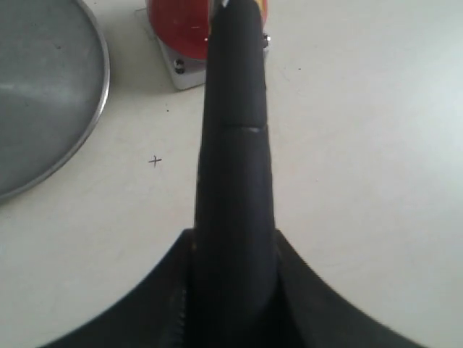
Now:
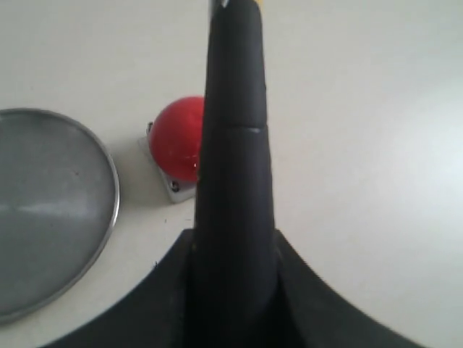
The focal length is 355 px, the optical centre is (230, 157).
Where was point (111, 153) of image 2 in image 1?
[101, 25]
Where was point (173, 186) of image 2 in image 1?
[178, 66]
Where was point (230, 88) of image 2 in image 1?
moved
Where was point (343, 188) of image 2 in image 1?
[388, 84]
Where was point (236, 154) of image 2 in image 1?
moved
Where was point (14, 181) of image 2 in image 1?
out of view
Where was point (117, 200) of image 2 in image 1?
[107, 82]
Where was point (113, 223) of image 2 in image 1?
[102, 106]
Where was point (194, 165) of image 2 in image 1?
[203, 35]
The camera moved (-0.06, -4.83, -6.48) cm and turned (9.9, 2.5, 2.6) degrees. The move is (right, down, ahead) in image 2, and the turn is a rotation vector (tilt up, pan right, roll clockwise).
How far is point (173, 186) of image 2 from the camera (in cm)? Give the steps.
In image 1: (178, 66)
Lens distortion: small
With the camera's turn undone = (178, 66) rotated by (-9.9, -2.5, -2.6) degrees = (161, 131)
Disparity in y = 131 − 186 = -55 px
Pixels from centre = 131 − 157 = -26 px
Depth = (focal length × move down − pixels from centre × move ahead) ÷ disparity = (355 × (-4.83) − (-26) × (-6.48)) ÷ (-55) = (-1714.65 − 168.48) ÷ (-55) = -1883.13 ÷ (-55) = 34.2 cm
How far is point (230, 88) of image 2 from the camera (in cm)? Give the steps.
In image 1: it moved, so can't triangulate
Depth ≈ 9.7 cm
